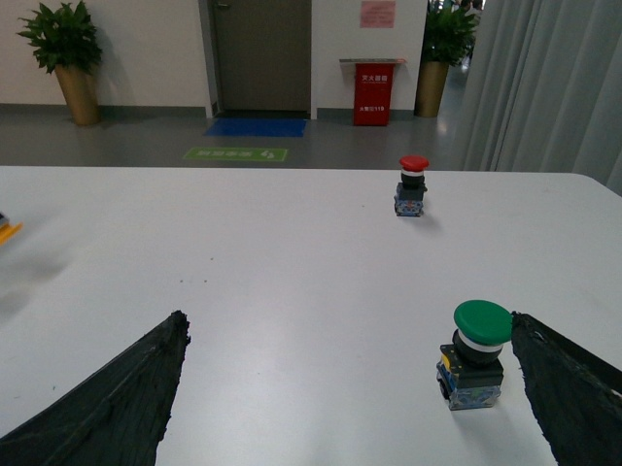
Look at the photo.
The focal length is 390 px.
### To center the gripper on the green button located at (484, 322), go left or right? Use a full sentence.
Compared with the jaws, the green button located at (484, 322) is off to the right.

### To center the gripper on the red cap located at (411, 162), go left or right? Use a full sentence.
Compared with the jaws, the red cap located at (411, 162) is off to the right.

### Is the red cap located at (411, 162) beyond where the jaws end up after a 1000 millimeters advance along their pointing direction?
no

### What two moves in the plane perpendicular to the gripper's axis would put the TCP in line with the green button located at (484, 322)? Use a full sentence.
It's 97 millimeters to the right and 93 millimeters down in the gripper's frame.

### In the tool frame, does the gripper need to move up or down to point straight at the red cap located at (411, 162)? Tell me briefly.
Move the gripper down.

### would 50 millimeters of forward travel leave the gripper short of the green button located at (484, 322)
yes

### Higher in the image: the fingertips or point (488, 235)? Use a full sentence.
Point (488, 235) is higher in the image.

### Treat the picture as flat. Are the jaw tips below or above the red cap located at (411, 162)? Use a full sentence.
In the picture, the jaw tips are below the red cap located at (411, 162).

